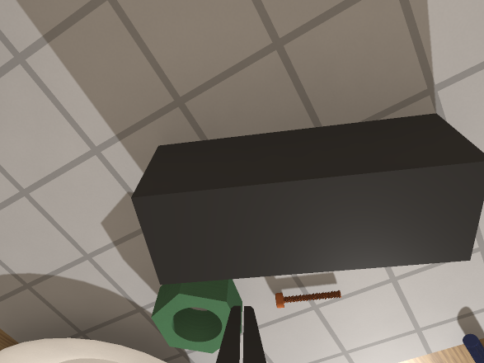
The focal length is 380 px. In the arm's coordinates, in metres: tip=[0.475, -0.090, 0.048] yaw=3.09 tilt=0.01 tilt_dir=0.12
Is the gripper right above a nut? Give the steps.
Nut: pixel (193, 321)
Going straight down, the gripper lands at: (244, 250)
Error right in the picture ≈ -0.026 m
Error up in the picture ≈ -0.076 m
Picture right, in the arm's axes = (cos(yaw), sin(yaw)) = (cos(3.09), sin(3.09)) = (-0.999, 0.052)
Picture up, in the arm's axes = (-sin(yaw), cos(yaw)) = (-0.052, -0.999)
Move = error right × picture right + error up × picture up = -0.026 × (-0.999, 0.052) + (-0.076) × (-0.052, -0.999) = (0.030, 0.075) m
Goal = tip + move = (0.475, -0.090) + (0.030, 0.075) = (0.505, -0.015) m
Distance to move = √(0.030² + 0.075²) = 0.081 m
Lined up (within 0.02 m)? 0.081 ≥ 0.02, so no
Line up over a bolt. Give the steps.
Bolt: pixel (305, 297)
Going straight down, the gripper lands at: (244, 250)
Error right in the picture ≈ 0.031 m
Error up in the picture ≈ -0.058 m
Picture right, in the arm's axes = (cos(yaw), sin(yaw)) = (cos(3.09), sin(3.09)) = (-0.999, 0.052)
Picture up, in the arm's axes = (-sin(yaw), cos(yaw)) = (-0.052, -0.999)
Move = error right × picture right + error up × picture up = 0.031 × (-0.999, 0.052) + (-0.058) × (-0.052, -0.999) = (-0.028, 0.060) m
Goal = tip + move = (0.475, -0.090) + (-0.028, 0.060) = (0.447, -0.030) m
Distance to move = √((-0.028)² + 0.060²) = 0.066 m
Already lined up (within 0.02 m)? 0.066 ≥ 0.02, so no
